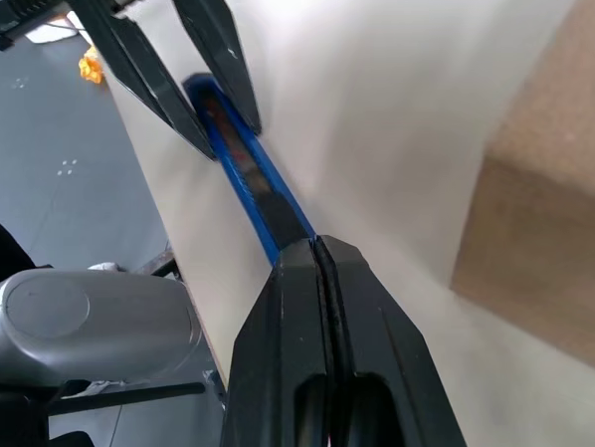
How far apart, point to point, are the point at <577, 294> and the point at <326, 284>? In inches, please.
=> Estimated: 1.7 inches.
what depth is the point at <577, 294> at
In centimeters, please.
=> That's 6.9 centimeters.
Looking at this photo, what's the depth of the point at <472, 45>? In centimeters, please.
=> The depth is 13.9 centimeters.
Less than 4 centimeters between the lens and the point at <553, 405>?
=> No.
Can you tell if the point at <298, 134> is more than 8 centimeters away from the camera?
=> Yes.
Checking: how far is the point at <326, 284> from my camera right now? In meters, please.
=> About 0.072 meters from the camera.
